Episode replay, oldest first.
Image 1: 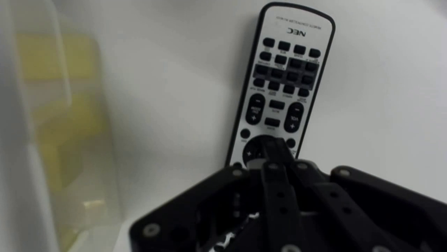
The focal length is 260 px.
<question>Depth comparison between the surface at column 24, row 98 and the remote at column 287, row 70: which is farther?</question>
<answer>the remote at column 287, row 70</answer>
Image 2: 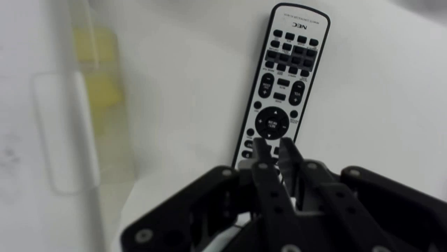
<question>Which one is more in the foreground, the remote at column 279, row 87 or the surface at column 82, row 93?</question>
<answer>the surface at column 82, row 93</answer>
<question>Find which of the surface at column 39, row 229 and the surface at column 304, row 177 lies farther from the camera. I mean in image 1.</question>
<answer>the surface at column 304, row 177</answer>
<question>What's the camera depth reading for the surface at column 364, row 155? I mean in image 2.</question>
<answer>0.257 m</answer>
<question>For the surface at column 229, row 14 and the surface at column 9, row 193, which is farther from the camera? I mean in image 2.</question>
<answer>the surface at column 229, row 14</answer>
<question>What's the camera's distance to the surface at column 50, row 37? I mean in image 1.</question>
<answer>0.178 m</answer>
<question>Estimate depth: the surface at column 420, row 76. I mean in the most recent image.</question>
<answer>0.243 m</answer>
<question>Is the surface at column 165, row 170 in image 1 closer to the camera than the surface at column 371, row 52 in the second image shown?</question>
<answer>yes</answer>
